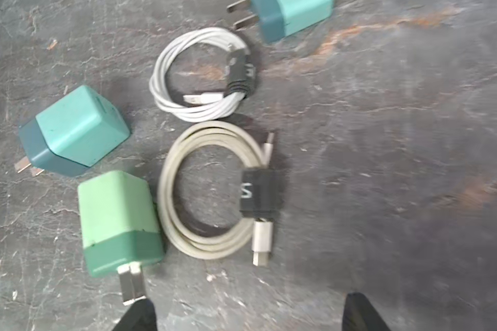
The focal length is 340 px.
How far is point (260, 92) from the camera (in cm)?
21.9
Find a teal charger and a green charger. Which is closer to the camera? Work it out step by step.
Teal charger: pixel (80, 128), depth: about 19.0 cm
Green charger: pixel (121, 230), depth: about 16.8 cm
Depths: 16.8 < 19.0
Closer: green charger
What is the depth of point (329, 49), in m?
0.219
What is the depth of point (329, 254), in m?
0.187
